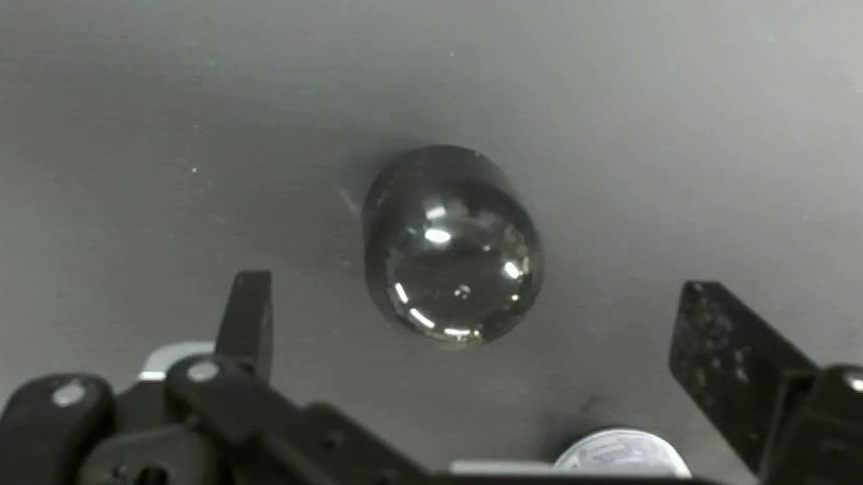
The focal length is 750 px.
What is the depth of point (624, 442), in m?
0.275
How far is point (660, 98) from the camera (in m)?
0.237
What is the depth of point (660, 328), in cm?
26.7
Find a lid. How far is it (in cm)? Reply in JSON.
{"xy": [452, 251], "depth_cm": 20.9}
